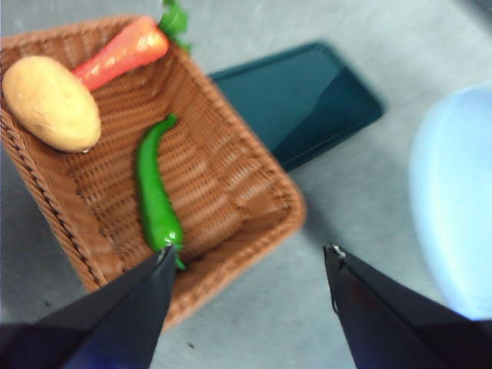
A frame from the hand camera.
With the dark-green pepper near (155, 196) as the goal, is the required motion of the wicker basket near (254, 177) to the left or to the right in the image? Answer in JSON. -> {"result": "left"}
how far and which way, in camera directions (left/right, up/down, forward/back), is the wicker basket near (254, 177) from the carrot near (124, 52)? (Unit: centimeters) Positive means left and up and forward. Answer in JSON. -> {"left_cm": -13.0, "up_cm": -12.5, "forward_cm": -0.2}
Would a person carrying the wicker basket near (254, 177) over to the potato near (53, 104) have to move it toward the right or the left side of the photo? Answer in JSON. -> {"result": "left"}
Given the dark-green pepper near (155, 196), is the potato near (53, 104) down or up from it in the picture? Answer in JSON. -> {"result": "up"}
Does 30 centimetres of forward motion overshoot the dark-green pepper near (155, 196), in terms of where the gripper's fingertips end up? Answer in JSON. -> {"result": true}
